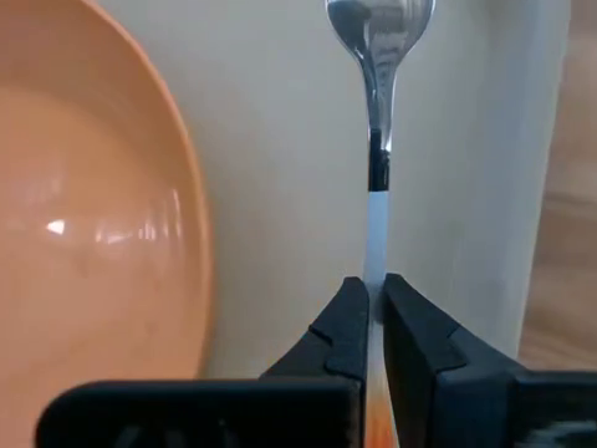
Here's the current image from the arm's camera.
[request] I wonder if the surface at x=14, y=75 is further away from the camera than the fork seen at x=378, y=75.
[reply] Yes
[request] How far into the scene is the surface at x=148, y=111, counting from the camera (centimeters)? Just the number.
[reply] 16.7
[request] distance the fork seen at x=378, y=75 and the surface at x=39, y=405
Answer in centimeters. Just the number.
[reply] 20.7
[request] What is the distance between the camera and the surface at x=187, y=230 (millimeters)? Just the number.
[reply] 172
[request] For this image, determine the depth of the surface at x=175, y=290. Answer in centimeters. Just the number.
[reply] 17.6
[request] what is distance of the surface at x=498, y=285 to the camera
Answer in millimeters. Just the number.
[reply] 127
